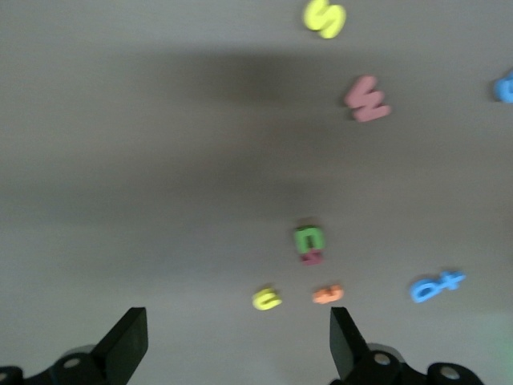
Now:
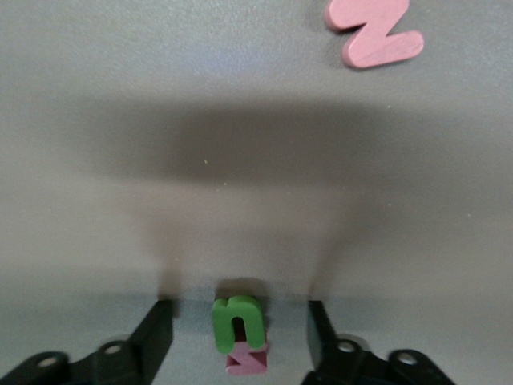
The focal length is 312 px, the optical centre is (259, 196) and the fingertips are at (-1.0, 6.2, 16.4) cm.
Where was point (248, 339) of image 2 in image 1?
[314, 246]
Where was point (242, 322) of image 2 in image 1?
[308, 238]
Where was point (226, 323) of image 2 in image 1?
[301, 238]
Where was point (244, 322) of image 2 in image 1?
[312, 238]
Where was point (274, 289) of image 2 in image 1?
[324, 220]
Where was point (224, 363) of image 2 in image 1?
[300, 260]
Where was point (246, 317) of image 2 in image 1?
[312, 235]
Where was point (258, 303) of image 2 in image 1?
[318, 228]
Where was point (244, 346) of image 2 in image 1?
[312, 249]
